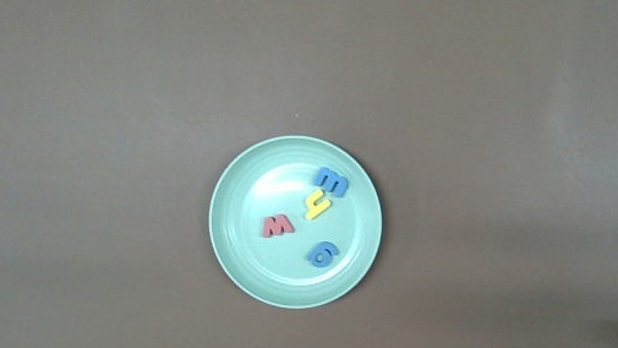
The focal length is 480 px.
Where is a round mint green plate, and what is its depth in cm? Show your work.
Position in the image: (275, 260)
Edge pixels: (209, 222), (381, 222)
Size in the image = 381 − 209 = 172 px
Physical size ≈ 19.9 cm
Distance from the camera = focal length × physical size / size in the image = 480 × 19.9 / 172 = 55.5 cm
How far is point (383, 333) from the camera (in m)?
0.585
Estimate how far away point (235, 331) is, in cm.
58.7
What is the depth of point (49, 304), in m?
0.588
